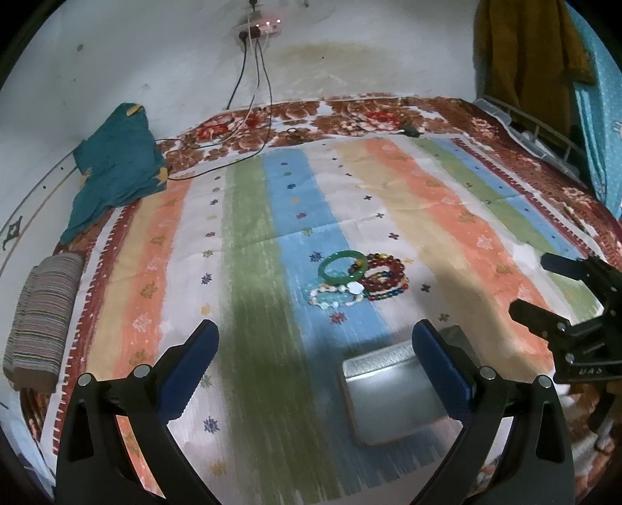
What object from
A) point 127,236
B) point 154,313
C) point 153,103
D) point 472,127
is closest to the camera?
point 154,313

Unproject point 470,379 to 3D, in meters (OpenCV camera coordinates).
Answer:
(0.053, 0.042, 0.061)

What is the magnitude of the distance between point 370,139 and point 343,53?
47.3 cm

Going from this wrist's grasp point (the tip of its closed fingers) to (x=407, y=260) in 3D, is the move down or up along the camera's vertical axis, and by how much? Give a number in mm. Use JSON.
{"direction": "up", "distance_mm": 29}

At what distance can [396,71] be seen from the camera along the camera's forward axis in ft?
2.70

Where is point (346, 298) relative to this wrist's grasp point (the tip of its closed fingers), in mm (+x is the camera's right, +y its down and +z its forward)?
(45, 26, 209)

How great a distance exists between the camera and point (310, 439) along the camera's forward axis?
0.20 metres

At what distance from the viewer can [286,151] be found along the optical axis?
68.4 cm

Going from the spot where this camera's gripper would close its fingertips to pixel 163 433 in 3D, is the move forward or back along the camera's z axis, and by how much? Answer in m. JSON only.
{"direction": "back", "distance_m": 0.087}

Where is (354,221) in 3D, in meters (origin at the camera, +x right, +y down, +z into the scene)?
(0.075, -0.066, 0.445)

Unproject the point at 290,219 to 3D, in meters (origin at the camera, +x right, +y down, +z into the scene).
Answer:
(-0.049, -0.073, 0.464)

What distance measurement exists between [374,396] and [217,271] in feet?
1.00

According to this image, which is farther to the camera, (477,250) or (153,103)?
(153,103)

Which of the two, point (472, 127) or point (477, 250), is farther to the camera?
point (472, 127)

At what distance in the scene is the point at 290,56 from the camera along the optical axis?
71.9 cm

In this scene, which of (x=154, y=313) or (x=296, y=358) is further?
(x=154, y=313)

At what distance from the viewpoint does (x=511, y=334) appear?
0.831ft

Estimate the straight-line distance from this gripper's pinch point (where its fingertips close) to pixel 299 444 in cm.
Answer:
18.5

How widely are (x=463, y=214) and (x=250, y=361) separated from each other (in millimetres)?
495

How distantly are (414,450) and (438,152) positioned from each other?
0.80 m

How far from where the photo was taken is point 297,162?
0.63 metres

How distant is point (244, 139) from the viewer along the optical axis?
0.77 m

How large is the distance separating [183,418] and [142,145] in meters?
0.92

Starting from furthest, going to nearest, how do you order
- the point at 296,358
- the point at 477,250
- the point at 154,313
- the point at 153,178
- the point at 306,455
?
the point at 153,178 > the point at 477,250 > the point at 154,313 > the point at 296,358 > the point at 306,455

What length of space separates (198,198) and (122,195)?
0.34 meters

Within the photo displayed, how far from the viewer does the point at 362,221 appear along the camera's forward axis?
1.454 ft

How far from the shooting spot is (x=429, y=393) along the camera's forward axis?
228mm
